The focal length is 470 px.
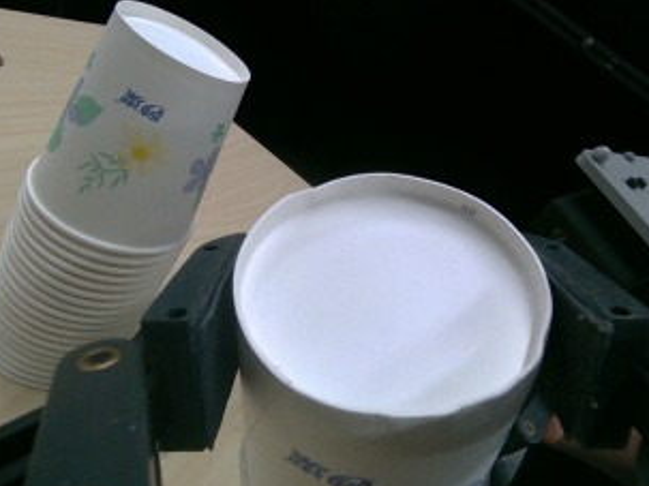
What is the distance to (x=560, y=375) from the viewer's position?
8.0 cm

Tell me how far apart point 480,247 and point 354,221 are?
0.082ft

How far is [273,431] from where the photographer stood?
7.9 cm

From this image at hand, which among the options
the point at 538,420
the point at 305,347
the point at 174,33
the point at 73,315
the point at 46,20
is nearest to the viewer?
the point at 305,347

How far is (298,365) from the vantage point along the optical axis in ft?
0.246

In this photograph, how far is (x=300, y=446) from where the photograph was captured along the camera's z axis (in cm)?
7.5

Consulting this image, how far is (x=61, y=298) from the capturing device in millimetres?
197

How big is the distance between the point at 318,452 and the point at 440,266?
1.52 inches

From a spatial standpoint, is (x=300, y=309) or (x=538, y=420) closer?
(x=300, y=309)

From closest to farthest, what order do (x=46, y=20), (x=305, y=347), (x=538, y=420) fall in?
(x=305, y=347) → (x=538, y=420) → (x=46, y=20)

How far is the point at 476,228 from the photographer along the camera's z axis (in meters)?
0.091

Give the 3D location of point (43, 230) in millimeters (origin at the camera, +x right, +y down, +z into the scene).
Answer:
(-110, -5, 183)

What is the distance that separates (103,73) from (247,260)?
116mm

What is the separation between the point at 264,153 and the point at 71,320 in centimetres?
42.9

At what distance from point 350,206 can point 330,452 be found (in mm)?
47

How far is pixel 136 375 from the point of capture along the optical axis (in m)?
0.063

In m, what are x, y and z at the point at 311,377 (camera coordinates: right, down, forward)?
(-0.002, 0.021, 0.074)

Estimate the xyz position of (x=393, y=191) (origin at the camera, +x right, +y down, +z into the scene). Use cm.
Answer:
(1.4, -1.1, 9.6)

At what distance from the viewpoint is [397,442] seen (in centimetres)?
6.8

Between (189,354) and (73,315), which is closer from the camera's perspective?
(189,354)

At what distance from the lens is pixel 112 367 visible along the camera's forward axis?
0.064 meters

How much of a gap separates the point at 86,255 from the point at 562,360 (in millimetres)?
172

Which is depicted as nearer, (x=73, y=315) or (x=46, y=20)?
(x=73, y=315)
